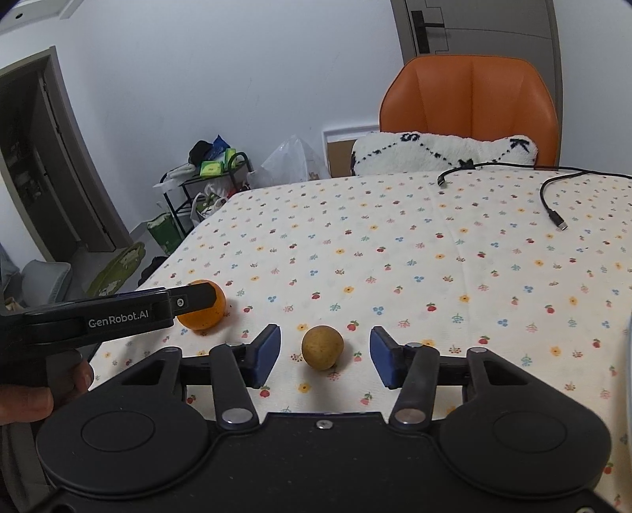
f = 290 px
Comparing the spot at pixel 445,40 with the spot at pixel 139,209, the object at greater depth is the spot at pixel 139,209.
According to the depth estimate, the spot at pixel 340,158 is 5ft from the camera.
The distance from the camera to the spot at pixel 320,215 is 1ft.
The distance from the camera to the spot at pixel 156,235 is 6ft.
